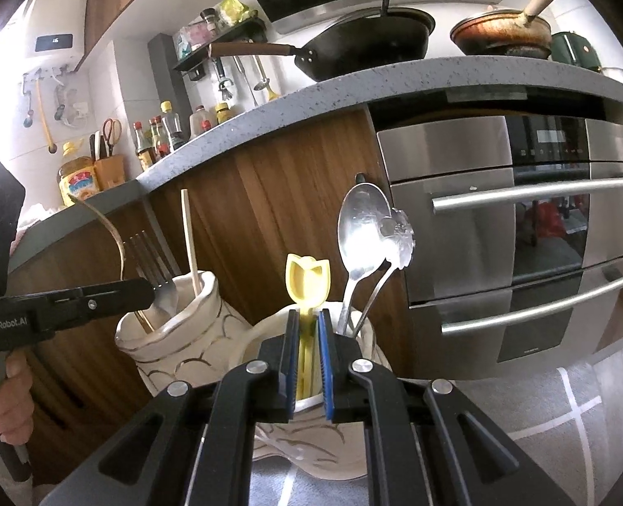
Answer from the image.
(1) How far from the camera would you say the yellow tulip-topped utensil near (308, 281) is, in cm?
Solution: The yellow tulip-topped utensil near (308, 281) sits 15.5 cm from the camera.
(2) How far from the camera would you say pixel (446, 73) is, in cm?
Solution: Pixel (446, 73) sits 22.3 cm from the camera.
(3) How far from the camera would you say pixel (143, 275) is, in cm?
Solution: Pixel (143, 275) sits 16.1 cm from the camera.
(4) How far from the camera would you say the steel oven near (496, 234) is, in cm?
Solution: The steel oven near (496, 234) sits 32.1 cm from the camera.
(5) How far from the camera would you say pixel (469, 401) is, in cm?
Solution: Pixel (469, 401) sits 5.7 cm from the camera.
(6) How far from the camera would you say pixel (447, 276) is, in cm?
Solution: Pixel (447, 276) sits 37.7 cm from the camera.
